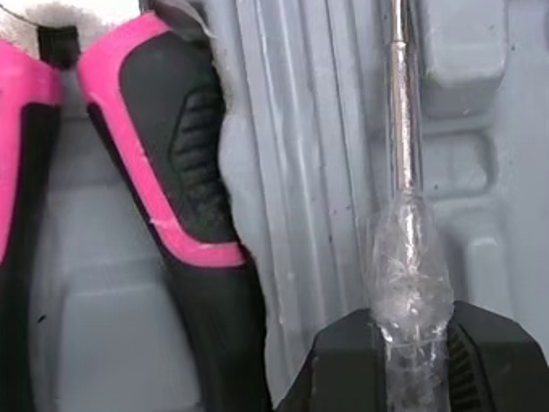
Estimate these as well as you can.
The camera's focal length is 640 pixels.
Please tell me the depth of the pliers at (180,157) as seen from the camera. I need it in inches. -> 4.3
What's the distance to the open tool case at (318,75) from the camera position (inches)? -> 4.4
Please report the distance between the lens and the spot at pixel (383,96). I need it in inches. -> 4.6
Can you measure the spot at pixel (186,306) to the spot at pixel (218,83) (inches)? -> 1.5
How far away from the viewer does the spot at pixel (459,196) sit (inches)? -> 4.7
